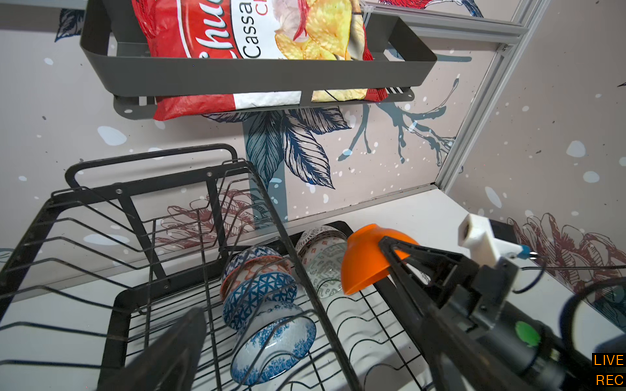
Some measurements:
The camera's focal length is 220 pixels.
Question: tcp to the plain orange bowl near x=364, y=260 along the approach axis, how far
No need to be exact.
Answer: 13cm.

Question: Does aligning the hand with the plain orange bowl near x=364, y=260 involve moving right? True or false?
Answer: true

